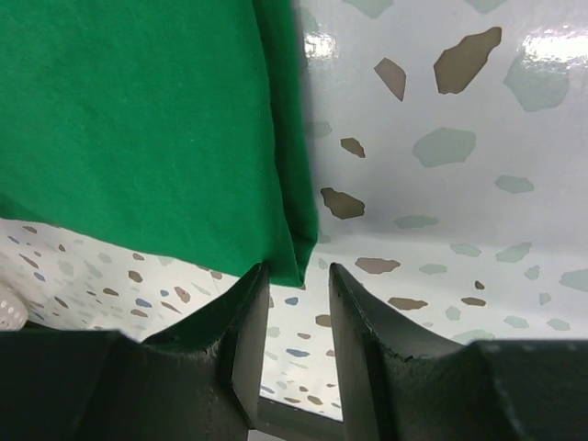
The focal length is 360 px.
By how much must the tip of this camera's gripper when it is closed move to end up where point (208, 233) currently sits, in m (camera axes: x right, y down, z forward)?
(-0.039, -0.015, 0.006)

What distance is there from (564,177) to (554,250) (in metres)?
0.03

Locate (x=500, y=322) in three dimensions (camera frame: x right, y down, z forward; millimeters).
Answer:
(95, 46, 170)

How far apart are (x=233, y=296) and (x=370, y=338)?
46 millimetres

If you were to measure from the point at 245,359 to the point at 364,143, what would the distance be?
0.08 m

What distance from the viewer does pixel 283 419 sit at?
38.6 centimetres

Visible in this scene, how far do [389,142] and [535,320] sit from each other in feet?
0.36

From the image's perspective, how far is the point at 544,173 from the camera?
0.11 meters

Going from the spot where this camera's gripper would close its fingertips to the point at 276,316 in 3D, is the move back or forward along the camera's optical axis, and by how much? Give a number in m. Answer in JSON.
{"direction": "forward", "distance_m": 0.089}

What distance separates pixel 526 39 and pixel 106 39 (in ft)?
0.40

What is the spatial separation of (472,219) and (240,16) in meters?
0.10

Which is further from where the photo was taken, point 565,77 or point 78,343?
point 565,77

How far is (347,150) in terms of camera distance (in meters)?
0.13

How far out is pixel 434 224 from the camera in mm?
142

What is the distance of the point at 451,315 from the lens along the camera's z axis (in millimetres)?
179

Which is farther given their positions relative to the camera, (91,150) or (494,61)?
(91,150)

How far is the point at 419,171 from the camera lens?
0.419 ft

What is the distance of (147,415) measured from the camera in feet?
0.14

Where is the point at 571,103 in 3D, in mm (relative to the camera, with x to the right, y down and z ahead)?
(74, -34, 98)

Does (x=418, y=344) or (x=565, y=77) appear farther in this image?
(x=565, y=77)

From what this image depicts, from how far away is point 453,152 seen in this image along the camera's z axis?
0.390ft

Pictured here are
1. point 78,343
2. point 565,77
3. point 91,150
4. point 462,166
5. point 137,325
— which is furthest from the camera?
point 137,325

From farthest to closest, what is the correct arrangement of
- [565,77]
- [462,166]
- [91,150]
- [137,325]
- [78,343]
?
[137,325], [91,150], [462,166], [565,77], [78,343]

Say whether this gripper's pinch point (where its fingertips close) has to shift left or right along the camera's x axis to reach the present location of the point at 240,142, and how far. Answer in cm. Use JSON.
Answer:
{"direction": "left", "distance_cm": 1.9}

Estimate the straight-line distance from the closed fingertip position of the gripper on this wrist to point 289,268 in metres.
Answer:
0.005

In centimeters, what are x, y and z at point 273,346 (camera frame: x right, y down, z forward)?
(-2.1, 9.1, 27.3)

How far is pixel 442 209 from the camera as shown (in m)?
0.14
